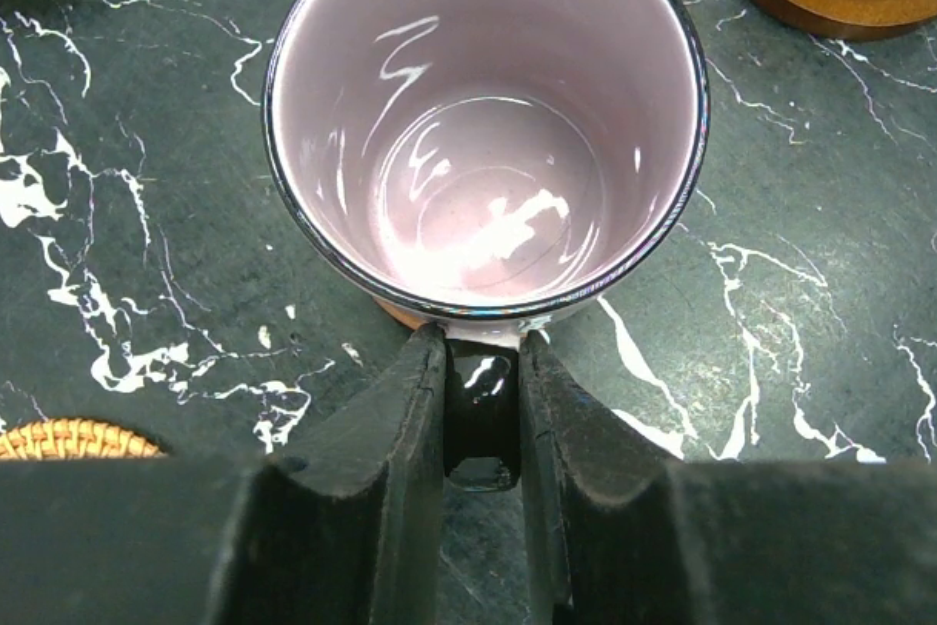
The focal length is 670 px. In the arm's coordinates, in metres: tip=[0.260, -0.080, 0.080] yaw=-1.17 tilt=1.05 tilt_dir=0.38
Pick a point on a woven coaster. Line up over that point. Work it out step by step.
Woven coaster: at (54, 439)
Going straight down, the gripper lands at: (477, 352)
Gap right in the picture ~ -0.129 m
Gap up in the picture ~ -0.029 m
Picture right, in the arm's axes = (cos(yaw), sin(yaw)) = (cos(-1.17), sin(-1.17)) = (0.390, -0.921)
Picture up, in the arm's axes = (-sin(yaw), cos(yaw)) = (0.921, 0.390)
Move = gap right * picture right + gap up * picture up = -0.129 * (0.390, -0.921) + (-0.029) * (0.921, 0.390) = (-0.077, 0.107) m
Target = tip + move = (0.260, -0.080) + (-0.077, 0.107) = (0.183, 0.027) m
Distance to move = sqrt((-0.077)**2 + 0.107**2) = 0.132 m
Lined up already (within 0.02 m)? 0.132 >= 0.02, so no
